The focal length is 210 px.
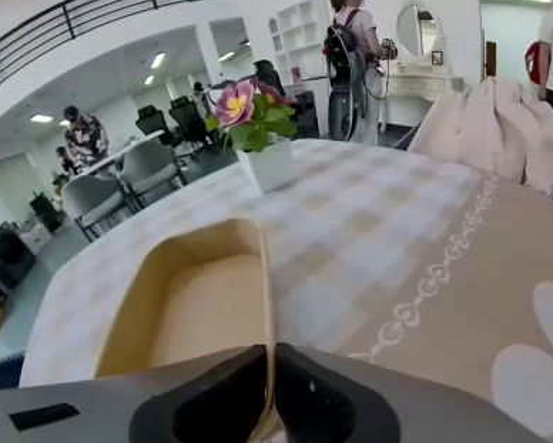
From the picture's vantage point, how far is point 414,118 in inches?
90.96

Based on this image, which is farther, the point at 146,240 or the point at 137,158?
the point at 137,158

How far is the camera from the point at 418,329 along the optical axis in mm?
121

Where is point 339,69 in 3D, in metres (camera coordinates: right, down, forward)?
(0.457, -1.101, 1.362)

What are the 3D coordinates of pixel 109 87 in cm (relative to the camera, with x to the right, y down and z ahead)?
(-376.5, -315.9, 375.6)

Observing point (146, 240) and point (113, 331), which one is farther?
point (146, 240)

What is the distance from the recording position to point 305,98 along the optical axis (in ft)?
8.807

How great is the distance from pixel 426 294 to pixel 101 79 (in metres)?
5.674

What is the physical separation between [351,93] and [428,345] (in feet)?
5.300

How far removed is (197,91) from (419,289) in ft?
15.172

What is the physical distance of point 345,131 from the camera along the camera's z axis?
1.599 m

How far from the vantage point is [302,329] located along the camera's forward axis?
0.140 meters

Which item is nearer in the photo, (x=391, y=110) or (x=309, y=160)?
(x=309, y=160)

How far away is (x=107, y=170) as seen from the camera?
194.6cm

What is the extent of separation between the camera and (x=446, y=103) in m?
0.329

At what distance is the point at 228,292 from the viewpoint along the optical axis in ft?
0.513

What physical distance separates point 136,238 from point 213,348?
26.3cm

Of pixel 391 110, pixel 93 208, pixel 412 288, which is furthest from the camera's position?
pixel 391 110

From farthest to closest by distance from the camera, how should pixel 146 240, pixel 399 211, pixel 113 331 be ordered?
pixel 146 240 > pixel 399 211 > pixel 113 331

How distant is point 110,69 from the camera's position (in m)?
3.062

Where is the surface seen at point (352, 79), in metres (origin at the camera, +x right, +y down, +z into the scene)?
(0.512, -0.964, 1.283)

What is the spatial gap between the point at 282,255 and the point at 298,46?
3.720 metres

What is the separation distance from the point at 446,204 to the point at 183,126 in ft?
13.130
